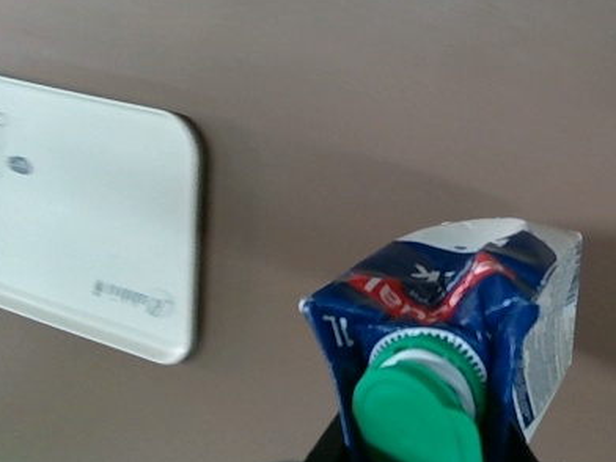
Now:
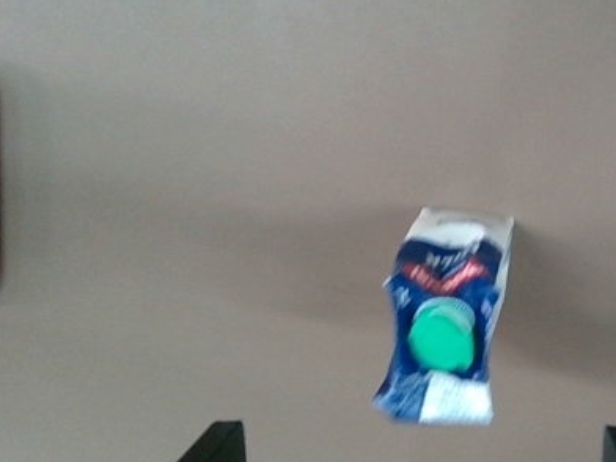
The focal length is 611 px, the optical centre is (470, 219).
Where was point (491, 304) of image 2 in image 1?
moved
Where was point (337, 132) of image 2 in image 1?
[591, 215]
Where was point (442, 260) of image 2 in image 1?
moved
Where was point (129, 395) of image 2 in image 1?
out of view
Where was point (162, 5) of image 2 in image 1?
[391, 56]
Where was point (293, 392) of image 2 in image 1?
out of view
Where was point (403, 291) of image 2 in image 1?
moved
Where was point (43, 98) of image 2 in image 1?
[255, 156]
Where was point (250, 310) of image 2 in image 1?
hidden
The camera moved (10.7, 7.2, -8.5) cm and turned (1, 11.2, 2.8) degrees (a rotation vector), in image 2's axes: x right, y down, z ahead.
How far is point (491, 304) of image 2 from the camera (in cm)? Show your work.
Same point in image 1: it moved, so can't triangulate
Estimated depth ≈ 31.9 cm
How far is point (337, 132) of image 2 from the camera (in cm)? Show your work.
Same point in image 1: (591, 215)
Lens distortion: small
With the camera's turn undone = (591, 215) rotated by (-1, -11.2, -2.8) degrees = (470, 223)
Disparity in x = 470 - 337 = 133 px
Pixels from centre = 470 - 470 = 0 px
Depth = (focal length · move right - pixels from centre · move ahead) / disparity = (611 · 10.7 - 0 · (-8.5)) / 133 = (6537.7 - 0) / 133 = 6537.7 / 133 = 49.2 cm
